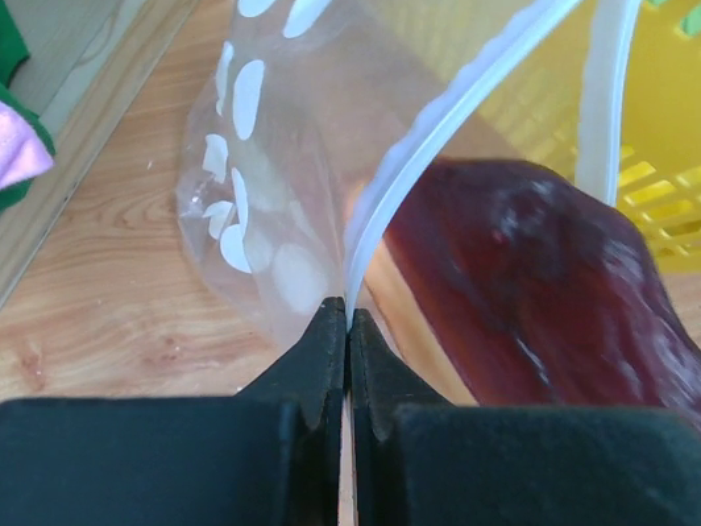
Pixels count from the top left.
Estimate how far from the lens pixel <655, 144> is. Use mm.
Around 260 millimeters.

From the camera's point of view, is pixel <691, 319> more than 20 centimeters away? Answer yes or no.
Yes

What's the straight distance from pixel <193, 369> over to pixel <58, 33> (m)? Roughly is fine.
It comes to 0.28 meters.

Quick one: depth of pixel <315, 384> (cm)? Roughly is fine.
Maybe 9 centimeters.

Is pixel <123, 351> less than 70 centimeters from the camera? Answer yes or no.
Yes

